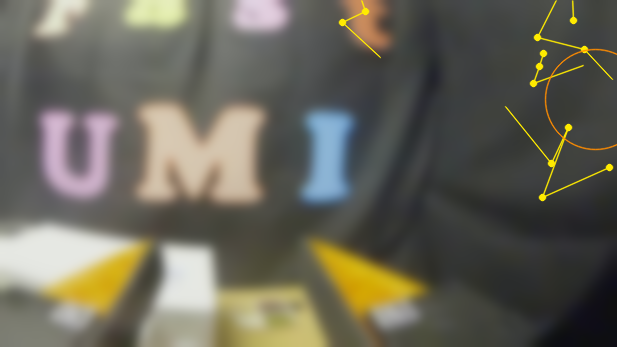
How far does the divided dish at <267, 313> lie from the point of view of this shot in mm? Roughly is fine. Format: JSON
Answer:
{"result_mm": 663}
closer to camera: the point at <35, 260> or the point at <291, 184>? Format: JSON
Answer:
{"result": "point at <35, 260>"}
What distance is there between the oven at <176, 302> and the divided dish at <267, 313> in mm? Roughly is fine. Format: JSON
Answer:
{"result_mm": 405}
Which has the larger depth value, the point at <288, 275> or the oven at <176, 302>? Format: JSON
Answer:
{"result": "point at <288, 275>"}
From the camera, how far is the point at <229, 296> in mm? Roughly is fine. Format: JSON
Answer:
{"result_mm": 747}
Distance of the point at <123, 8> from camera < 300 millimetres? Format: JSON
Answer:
{"result": false}
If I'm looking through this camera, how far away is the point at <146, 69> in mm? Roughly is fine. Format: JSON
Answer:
{"result_mm": 679}
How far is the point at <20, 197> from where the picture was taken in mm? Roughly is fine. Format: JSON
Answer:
{"result_mm": 548}
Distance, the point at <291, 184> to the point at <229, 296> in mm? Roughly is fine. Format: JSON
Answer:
{"result_mm": 432}
